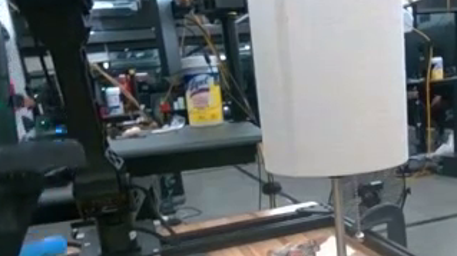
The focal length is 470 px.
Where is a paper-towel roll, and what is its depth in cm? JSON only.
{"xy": [327, 13], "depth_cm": 39.4}
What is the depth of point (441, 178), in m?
4.85
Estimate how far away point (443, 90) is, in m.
5.08
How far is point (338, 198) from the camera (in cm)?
50.7
